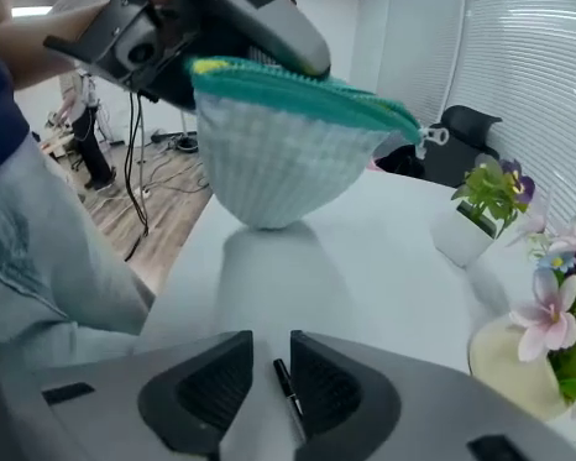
Taking depth into account, the point at (260,218) and the pencil pouch near (281,155) are nine centimetres apart.
The distance from the camera to the pencil pouch near (281,155) is twelve centimetres.
When the point at (300,104) and the point at (399,323) are compared by distance to the camera, the closer is the point at (300,104).
Of the point at (158,145) and the point at (141,228), the camera is farther from the point at (158,145).
